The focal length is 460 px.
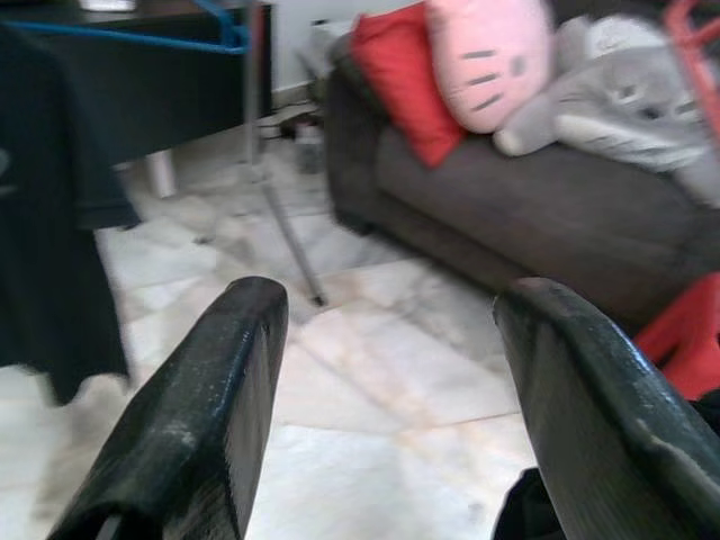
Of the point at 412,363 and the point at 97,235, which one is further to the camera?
the point at 412,363

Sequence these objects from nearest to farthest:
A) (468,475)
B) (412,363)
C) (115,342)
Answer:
(115,342), (468,475), (412,363)

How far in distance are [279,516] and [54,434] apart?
444 millimetres

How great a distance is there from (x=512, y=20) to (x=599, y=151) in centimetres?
34.3

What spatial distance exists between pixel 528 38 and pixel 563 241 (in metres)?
0.448

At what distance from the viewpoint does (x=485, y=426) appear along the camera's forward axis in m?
0.964

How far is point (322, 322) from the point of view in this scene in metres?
1.113

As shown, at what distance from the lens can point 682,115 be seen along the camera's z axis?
0.955 m

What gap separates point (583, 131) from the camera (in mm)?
999

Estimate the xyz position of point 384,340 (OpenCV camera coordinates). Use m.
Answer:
(0.047, 0.174, 1.099)

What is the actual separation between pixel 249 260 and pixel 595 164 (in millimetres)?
884

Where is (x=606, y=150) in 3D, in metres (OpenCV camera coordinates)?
(0.541, -0.263, 1.012)

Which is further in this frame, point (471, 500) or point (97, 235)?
point (471, 500)

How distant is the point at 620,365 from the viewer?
64mm

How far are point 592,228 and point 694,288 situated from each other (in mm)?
219

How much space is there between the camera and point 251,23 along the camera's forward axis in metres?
0.838

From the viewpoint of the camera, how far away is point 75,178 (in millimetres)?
535

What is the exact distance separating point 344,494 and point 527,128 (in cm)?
83.0

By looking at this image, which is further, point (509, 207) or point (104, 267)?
point (509, 207)

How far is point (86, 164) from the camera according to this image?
0.519m

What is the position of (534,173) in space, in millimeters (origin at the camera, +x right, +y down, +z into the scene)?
(375, -207, 1000)

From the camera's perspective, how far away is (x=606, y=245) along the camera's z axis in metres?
0.940

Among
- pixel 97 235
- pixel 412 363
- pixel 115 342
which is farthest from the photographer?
pixel 412 363
